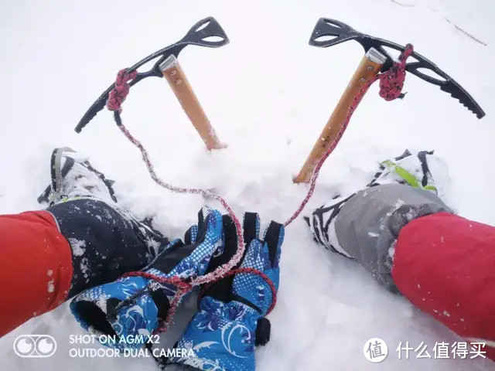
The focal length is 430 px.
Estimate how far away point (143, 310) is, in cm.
61.5
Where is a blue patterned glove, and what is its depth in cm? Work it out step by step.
Position in the image: (148, 294)
Endpoints: (90, 331), (222, 226)
Size in pixels = √((222 - 90)² + (331 - 226)²) = 169 px
Actual size ≈ 24.8 cm
Depth = focal length × actual size / size in pixels = 430 × 24.8 / 169 = 63.1 cm
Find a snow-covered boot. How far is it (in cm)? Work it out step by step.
Position in the image: (380, 211)
Endpoints: (331, 250), (441, 161)
Size in pixels = √((441 - 331)² + (250 - 161)²) = 141 px
Actual size ≈ 23.1 cm
Depth = focal length × actual size / size in pixels = 430 × 23.1 / 141 = 70.4 cm
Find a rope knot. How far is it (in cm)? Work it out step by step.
Position in the image: (394, 77)
Endpoints: (385, 100), (409, 44)
Size in pixels = √((409 - 385)² + (100 - 44)²) = 61 px
Actual size ≈ 9.3 cm
Depth = focal length × actual size / size in pixels = 430 × 9.3 / 61 = 65.6 cm
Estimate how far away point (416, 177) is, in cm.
86.7
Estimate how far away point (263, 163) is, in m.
0.93
